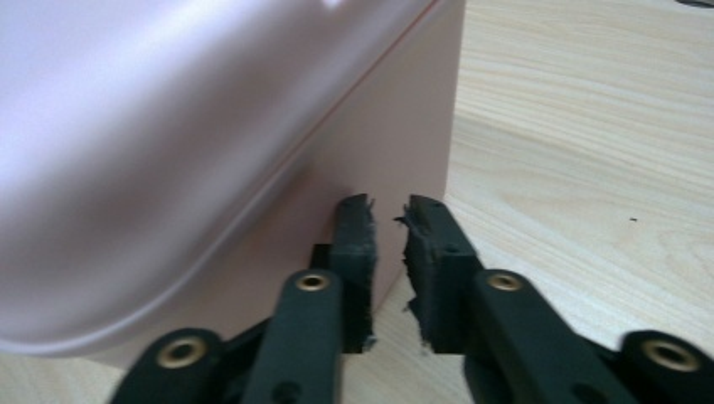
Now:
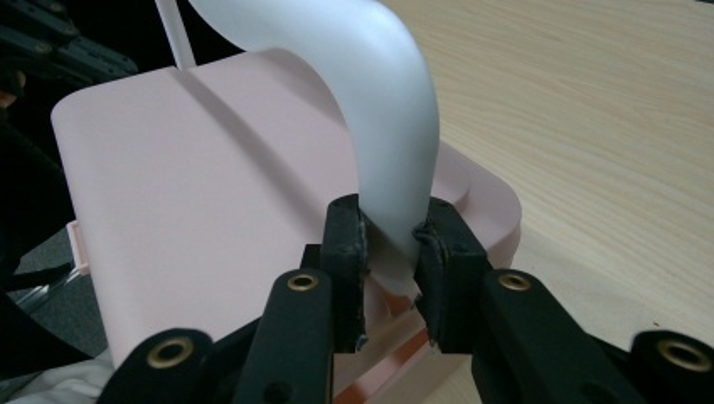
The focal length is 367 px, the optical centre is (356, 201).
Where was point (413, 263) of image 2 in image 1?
moved
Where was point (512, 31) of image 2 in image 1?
out of view
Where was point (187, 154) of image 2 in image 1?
out of view
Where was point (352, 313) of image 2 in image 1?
on the gripper
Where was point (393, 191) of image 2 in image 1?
moved
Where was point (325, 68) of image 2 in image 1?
out of view
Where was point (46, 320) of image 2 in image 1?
out of view
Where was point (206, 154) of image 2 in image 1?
out of view
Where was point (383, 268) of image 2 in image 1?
moved
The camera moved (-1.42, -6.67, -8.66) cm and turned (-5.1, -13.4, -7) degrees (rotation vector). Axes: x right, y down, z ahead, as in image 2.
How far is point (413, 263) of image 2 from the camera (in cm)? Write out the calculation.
Match in image 1: it moved, so can't triangulate
Depth by eye ~ 9.7 cm
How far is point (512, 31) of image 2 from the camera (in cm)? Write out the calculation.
Match in image 1: out of view, so can't triangulate
Depth by eye ~ 43.4 cm
